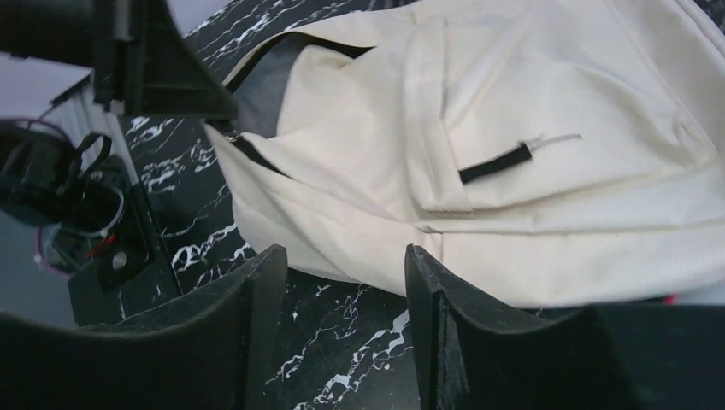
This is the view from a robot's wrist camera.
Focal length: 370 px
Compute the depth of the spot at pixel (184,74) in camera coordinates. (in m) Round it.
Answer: 0.27 m
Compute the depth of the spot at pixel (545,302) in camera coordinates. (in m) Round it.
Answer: 0.23 m
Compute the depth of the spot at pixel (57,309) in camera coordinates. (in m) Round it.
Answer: 0.43 m
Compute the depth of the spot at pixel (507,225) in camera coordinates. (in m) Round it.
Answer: 0.24 m
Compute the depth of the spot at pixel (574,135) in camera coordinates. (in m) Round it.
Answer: 0.25 m
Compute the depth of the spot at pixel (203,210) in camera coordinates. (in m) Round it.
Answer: 0.43 m
